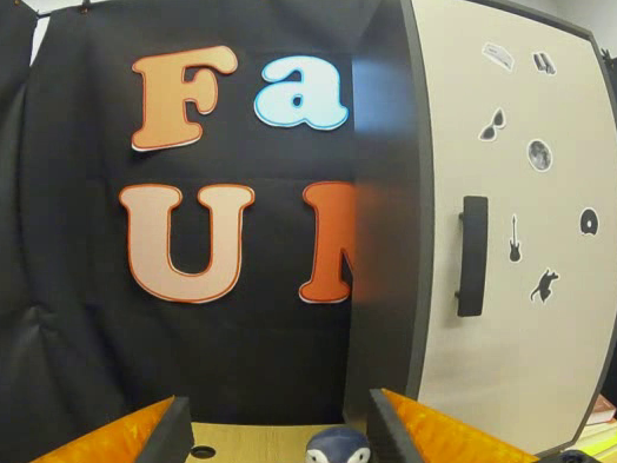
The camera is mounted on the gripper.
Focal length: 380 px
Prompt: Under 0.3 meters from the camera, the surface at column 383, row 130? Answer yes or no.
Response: no

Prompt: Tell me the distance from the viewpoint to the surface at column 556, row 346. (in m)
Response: I'd estimate 0.446 meters.

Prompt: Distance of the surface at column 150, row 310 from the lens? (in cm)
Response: Somewhere near 86.8 centimeters.

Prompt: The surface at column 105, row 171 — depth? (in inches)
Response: The camera is 33.2 inches from the surface at column 105, row 171.

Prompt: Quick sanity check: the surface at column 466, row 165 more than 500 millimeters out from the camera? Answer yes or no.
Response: no

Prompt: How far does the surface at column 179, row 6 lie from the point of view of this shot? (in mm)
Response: That's 858 millimeters.

